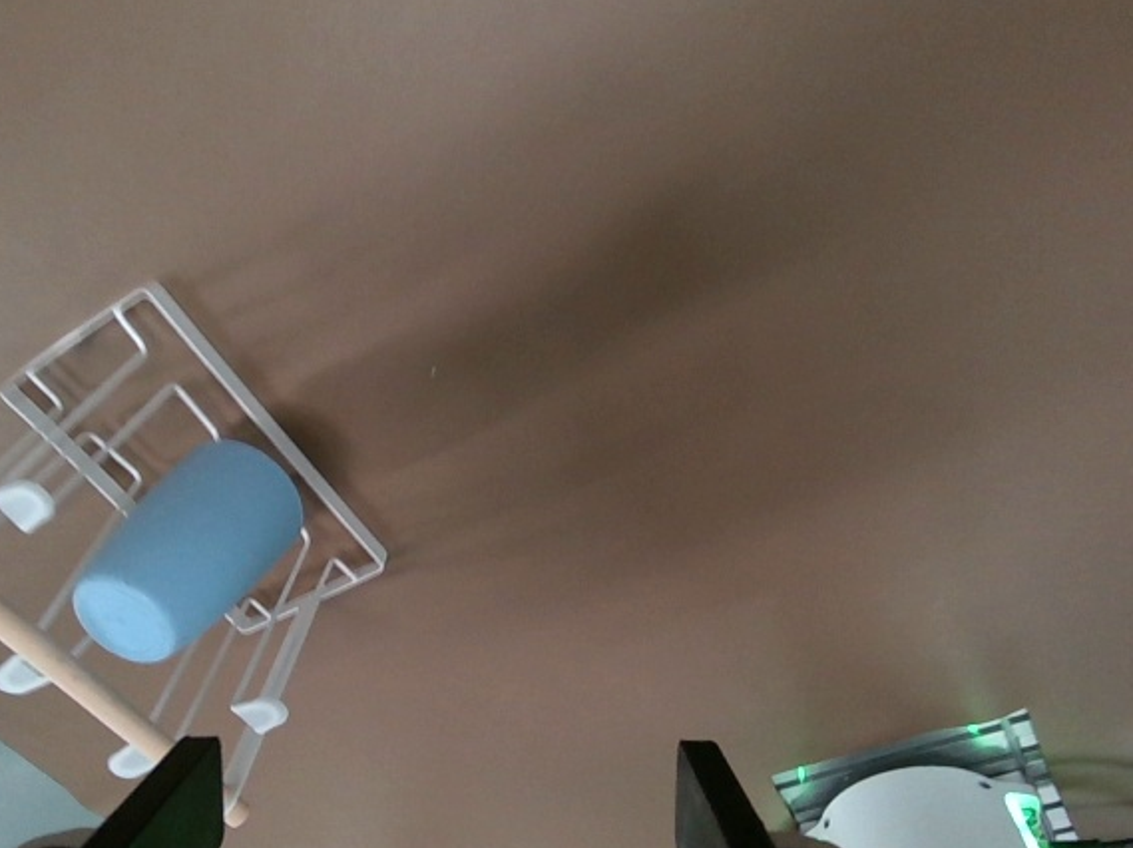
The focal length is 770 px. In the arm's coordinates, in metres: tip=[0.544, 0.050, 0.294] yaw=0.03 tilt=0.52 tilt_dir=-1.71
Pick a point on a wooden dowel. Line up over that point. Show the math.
Wooden dowel: pixel (8, 624)
Going straight down, the gripper lands at: (530, 270)
Error right in the image ≈ -0.222 m
Error up in the image ≈ -0.104 m
Image right, in the arm's axes = (cos(yaw), sin(yaw)) = (cos(0.03), sin(0.03)) = (1.000, 0.030)
Image up, in the arm's axes = (-sin(yaw), cos(yaw)) = (-0.030, 1.000)
Move = error right * image right + error up * image up = -0.222 * (1.000, 0.030) + (-0.104) * (-0.030, 1.000) = (-0.219, -0.111) m
Target = tip + move = (0.544, 0.050) + (-0.219, -0.111) = (0.325, -0.061) m
Length of the move = sqrt((-0.219)^2 + (-0.111)^2) = 0.246 m
Lined up before moving (within 0.02 m)? 0.246 >= 0.02, so no
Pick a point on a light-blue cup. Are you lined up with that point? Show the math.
Light-blue cup: pixel (188, 554)
Going straight down, the gripper lands at: (530, 270)
Error right in the image ≈ -0.159 m
Error up in the image ≈ -0.101 m
Image right, in the arm's axes = (cos(yaw), sin(yaw)) = (cos(0.03), sin(0.03)) = (1.000, 0.030)
Image up, in the arm's axes = (-sin(yaw), cos(yaw)) = (-0.030, 1.000)
Move = error right * image right + error up * image up = -0.159 * (1.000, 0.030) + (-0.101) * (-0.030, 1.000) = (-0.156, -0.106) m
Target = tip + move = (0.544, 0.050) + (-0.156, -0.106) = (0.388, -0.056) m
Length of the move = sqrt((-0.156)^2 + (-0.106)^2) = 0.189 m
Lined up (within 0.02 m)? 0.189 >= 0.02, so no
